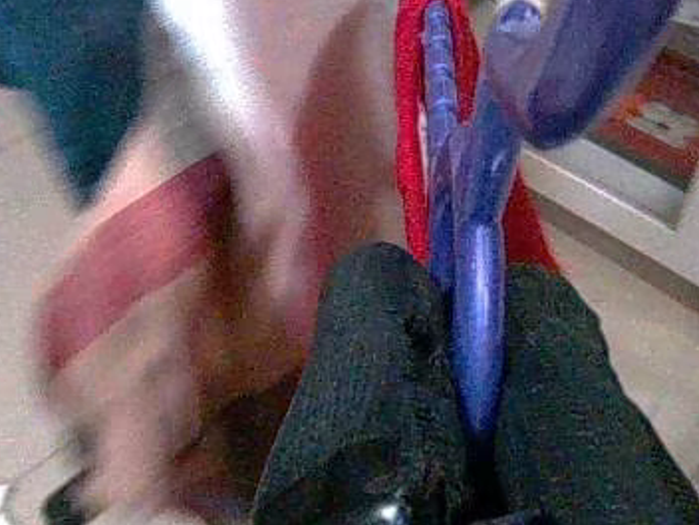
Point (451, 402) lies at roughly 68 mm from the camera.
A straight line from point (491, 432) to point (435, 319) would be 11 mm long.
Seen from the camera, point (491, 432) lies at a depth of 69 mm.
